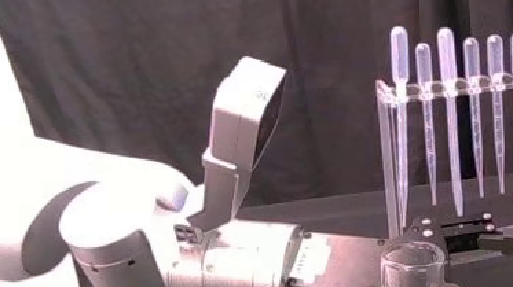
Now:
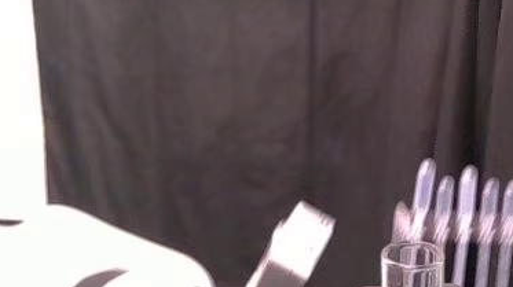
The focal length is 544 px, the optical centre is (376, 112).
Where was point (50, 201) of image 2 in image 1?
hidden
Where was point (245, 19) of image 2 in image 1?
out of view
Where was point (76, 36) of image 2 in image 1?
out of view
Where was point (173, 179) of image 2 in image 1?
[169, 126]
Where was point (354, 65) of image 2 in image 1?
out of view
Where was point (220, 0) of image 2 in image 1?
out of view
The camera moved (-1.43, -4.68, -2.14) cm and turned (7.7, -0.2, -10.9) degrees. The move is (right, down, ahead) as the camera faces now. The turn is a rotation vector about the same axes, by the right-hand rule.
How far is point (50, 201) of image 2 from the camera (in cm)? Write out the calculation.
Same point in image 1: hidden, so can't triangulate
Estimated depth ≈ 118.5 cm
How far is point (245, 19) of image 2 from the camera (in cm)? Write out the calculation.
Same point in image 1: out of view, so can't triangulate
Estimated depth ≈ 116.4 cm
